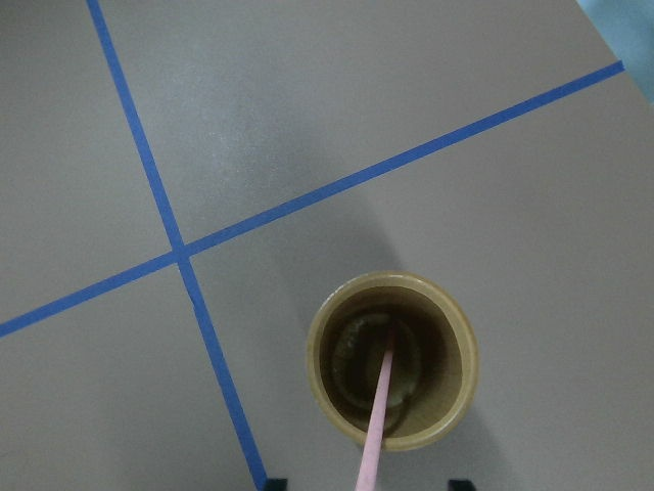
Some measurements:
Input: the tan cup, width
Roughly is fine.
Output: 0.08 meters
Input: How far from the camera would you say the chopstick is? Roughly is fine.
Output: 0.23 meters
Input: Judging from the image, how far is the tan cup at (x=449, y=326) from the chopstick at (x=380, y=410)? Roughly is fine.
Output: 0.05 meters
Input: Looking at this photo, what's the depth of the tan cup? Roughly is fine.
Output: 0.24 meters
